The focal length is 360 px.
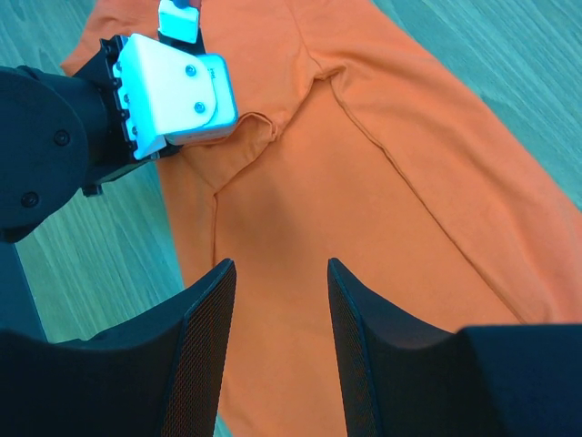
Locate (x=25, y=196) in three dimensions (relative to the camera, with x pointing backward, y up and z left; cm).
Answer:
(-14.0, 1.0, 10.6)

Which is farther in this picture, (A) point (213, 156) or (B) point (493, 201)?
(A) point (213, 156)

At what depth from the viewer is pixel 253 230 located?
0.326 m

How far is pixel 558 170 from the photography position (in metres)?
0.298

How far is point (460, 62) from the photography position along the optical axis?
32.7 centimetres

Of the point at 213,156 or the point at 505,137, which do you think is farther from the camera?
the point at 213,156

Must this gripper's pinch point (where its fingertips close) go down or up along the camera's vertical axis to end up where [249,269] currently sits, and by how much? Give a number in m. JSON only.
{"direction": "down", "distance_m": 0.023}

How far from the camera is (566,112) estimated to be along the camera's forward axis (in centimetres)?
30.5

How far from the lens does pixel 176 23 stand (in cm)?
18.1

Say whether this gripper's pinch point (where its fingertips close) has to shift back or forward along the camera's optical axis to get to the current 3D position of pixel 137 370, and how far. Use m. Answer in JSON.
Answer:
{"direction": "back", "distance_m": 0.089}

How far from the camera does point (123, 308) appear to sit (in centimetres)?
33.6

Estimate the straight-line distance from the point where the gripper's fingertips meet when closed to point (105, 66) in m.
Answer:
0.162

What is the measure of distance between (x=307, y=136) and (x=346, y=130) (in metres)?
0.035

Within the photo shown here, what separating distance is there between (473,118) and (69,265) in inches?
15.78

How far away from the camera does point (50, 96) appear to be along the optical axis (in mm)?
136

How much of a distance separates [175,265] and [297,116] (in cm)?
18.0

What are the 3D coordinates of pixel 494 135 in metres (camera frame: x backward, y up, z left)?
(-0.300, 0.072, -0.169)

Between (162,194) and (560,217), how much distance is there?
1.137 feet

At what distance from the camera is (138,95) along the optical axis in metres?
0.185

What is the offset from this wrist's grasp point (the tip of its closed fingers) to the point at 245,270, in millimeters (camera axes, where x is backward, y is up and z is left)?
(-173, -25, 37)

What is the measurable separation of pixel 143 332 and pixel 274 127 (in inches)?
10.97

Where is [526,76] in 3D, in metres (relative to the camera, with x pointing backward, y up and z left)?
(-0.316, 0.129, -0.207)

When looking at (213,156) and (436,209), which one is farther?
(213,156)

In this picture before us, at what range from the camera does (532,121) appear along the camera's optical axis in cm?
30.8

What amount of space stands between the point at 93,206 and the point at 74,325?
0.117 metres
